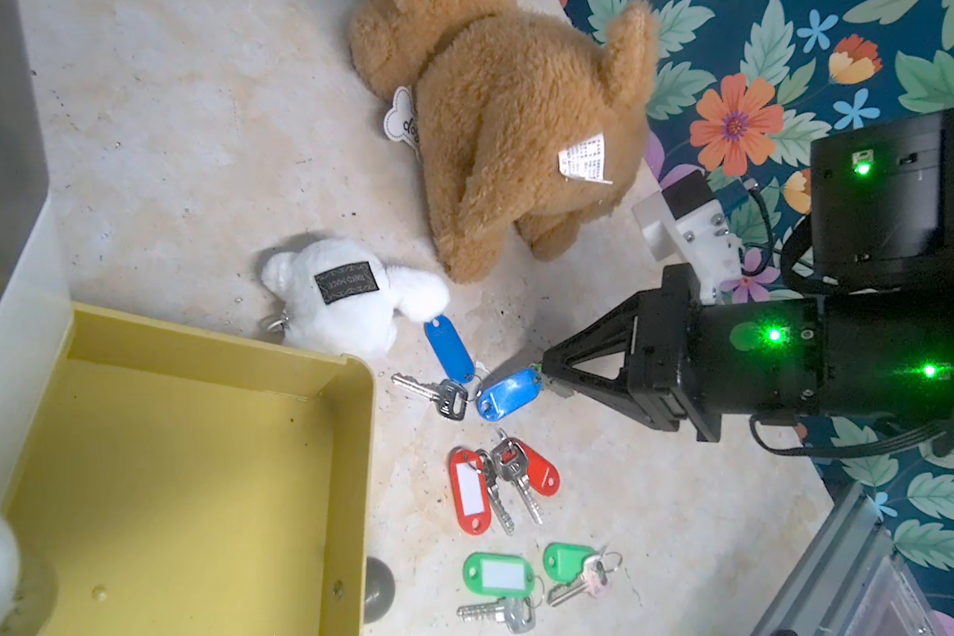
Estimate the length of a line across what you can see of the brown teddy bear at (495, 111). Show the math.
Physical span: about 21.8 cm
Opposite edges: (350, 29), (629, 186)
Span in pixels = sqrt((629 - 350)^2 + (186 - 29)^2) = 320 px
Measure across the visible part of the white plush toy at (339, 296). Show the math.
Physical span: about 10.2 cm
Opposite edges: (263, 281), (436, 316)
Span in pixels = sqrt((436 - 263)^2 + (316 - 281)^2) = 177 px
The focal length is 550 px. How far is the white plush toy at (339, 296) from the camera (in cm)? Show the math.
Depth = focal length * physical span / span in pixels = 550 * 10.2 / 177 = 31.7 cm
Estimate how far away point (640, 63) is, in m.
0.290
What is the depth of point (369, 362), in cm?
33.9
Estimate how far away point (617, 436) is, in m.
0.423
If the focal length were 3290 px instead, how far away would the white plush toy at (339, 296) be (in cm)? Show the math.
Depth = focal length * physical span / span in pixels = 3290 * 10.2 / 177 = 189.6 cm
